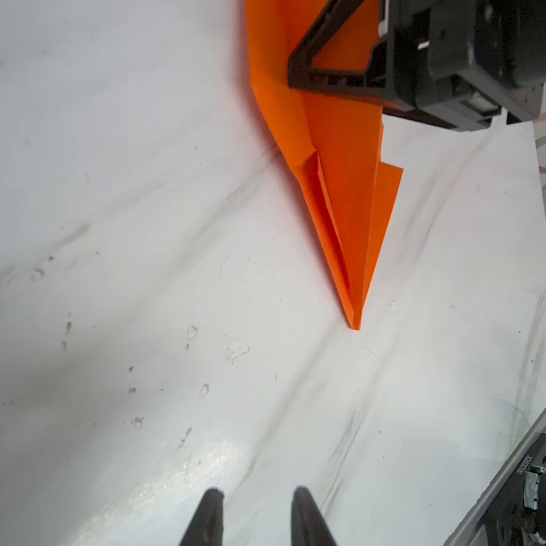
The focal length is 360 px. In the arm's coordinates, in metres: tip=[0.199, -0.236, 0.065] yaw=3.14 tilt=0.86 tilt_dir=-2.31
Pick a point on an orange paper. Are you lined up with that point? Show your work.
Orange paper: pixel (328, 130)
Spot straight below the gripper: (164, 465)
Error right in the image ~ 0.077 m
Error up in the image ~ 0.149 m
Image right, in the arm's axes = (cos(yaw), sin(yaw)) = (cos(3.14), sin(3.14)) = (-1.000, 0.002)
Image up, in the arm's axes = (-sin(yaw), cos(yaw)) = (-0.002, -1.000)
Move = error right * image right + error up * image up = 0.077 * (-1.000, 0.002) + 0.149 * (-0.002, -1.000) = (-0.077, -0.149) m
Target = tip + move = (0.199, -0.236) + (-0.077, -0.149) = (0.122, -0.385) m
Length of the move = sqrt((-0.077)**2 + (-0.149)**2) = 0.168 m
Lined up (within 0.02 m)? 0.168 >= 0.02, so no
